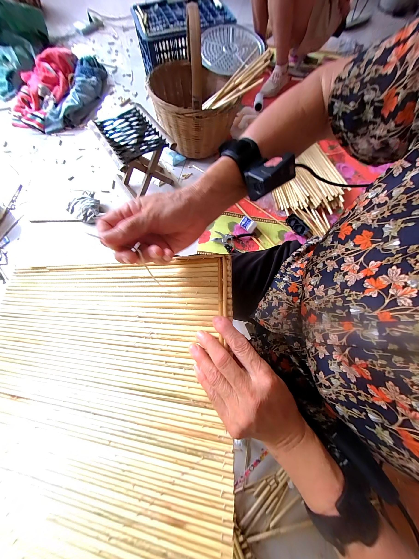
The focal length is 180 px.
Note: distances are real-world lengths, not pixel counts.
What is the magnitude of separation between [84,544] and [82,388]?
0.572 ft

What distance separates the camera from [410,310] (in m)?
0.152

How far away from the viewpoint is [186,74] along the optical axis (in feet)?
2.808

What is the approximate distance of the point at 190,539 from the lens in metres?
0.203

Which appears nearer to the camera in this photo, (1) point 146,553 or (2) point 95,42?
(1) point 146,553

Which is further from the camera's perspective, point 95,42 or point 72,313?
point 95,42

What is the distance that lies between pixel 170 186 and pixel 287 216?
56.8 cm

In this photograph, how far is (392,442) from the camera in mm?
163

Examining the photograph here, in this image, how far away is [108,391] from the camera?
10.67 inches

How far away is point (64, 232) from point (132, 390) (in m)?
0.840

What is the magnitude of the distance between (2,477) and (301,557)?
0.752m

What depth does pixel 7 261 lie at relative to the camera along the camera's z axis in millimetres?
761

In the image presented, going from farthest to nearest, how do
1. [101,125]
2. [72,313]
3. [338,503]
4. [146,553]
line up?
[101,125] → [72,313] → [146,553] → [338,503]

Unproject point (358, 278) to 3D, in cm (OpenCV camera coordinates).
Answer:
(15.7, -0.1, 19.5)

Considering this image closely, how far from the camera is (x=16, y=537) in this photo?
248mm

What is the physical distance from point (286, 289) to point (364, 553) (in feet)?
0.903

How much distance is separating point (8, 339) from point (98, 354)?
21.6 centimetres

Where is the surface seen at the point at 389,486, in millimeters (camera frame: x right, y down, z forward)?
(191, 220, 197)

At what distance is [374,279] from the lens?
177 mm

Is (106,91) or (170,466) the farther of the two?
(106,91)

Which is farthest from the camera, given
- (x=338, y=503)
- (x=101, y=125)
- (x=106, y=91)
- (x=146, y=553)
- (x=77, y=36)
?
(x=77, y=36)

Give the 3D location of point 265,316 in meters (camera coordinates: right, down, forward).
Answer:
(0.096, 0.064, 0.318)

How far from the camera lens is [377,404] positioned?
167 millimetres
